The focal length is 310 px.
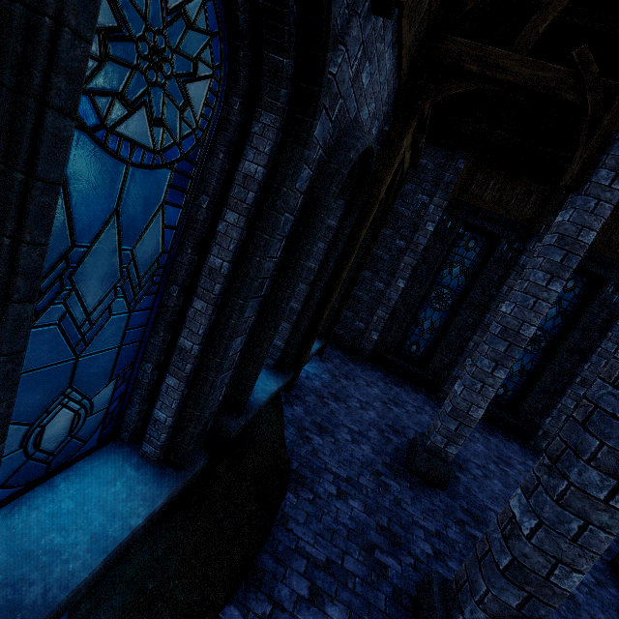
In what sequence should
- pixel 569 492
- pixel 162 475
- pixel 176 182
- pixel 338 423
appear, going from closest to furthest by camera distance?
pixel 176 182, pixel 569 492, pixel 162 475, pixel 338 423

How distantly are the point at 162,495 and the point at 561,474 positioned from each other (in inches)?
135

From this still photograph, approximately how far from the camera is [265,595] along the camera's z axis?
9.82ft

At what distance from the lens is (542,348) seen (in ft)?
31.7

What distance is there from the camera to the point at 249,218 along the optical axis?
251 cm

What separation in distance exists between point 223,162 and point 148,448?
2.74 metres

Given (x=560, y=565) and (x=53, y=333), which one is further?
(x=560, y=565)

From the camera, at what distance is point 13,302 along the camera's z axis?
988 mm

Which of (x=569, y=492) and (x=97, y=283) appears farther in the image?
(x=569, y=492)

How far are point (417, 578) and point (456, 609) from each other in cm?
103

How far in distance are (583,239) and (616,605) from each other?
5722 millimetres

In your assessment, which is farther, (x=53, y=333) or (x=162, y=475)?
(x=162, y=475)

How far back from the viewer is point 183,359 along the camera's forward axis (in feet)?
9.12

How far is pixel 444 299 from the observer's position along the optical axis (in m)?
10.2

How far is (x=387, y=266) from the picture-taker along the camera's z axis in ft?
33.4

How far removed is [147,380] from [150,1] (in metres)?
2.70

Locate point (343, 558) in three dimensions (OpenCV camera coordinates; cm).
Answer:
(41, 296, 368)

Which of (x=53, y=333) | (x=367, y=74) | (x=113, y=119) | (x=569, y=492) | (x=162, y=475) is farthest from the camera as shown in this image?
(x=367, y=74)

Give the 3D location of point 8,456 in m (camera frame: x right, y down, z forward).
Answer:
(-1.98, 0.97, 2.04)

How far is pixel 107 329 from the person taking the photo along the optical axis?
231 centimetres

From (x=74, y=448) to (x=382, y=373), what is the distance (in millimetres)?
8959

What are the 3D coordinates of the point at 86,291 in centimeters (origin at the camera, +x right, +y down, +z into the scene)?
(-144, -12, 200)

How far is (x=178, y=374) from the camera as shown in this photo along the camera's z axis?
2.81 meters
